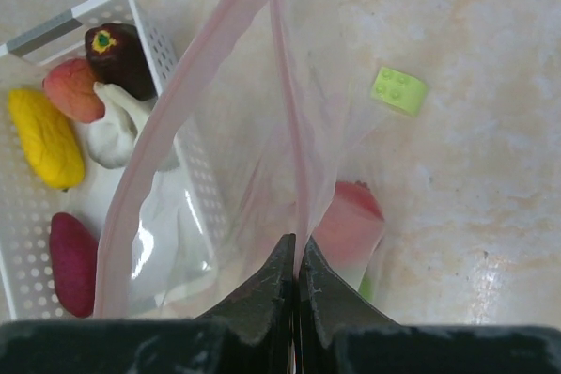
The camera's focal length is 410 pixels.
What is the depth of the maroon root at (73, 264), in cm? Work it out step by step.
Physical span: about 4.3 cm
Edge pixels: (52, 264), (96, 264)
Span in pixels = 96 - 52 = 44 px
Depth = focal length * physical span / span in pixels = 410 * 4.3 / 44 = 40.1 cm
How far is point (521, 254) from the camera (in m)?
0.37
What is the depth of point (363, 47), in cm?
41.5
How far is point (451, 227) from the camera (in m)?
0.38
